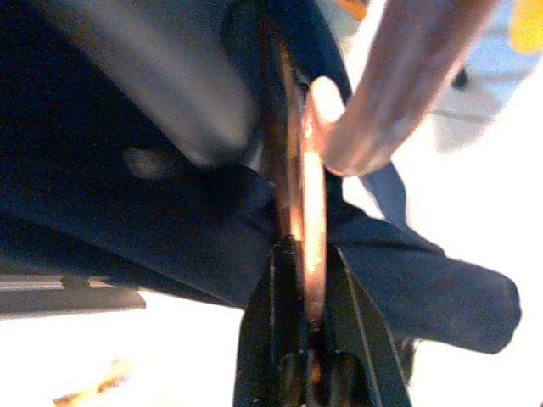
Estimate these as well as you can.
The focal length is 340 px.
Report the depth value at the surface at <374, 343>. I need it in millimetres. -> Maybe 68 millimetres.
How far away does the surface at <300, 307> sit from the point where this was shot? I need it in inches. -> The surface at <300, 307> sits about 3 inches away.
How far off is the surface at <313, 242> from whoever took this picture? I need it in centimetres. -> It's about 7 centimetres away.
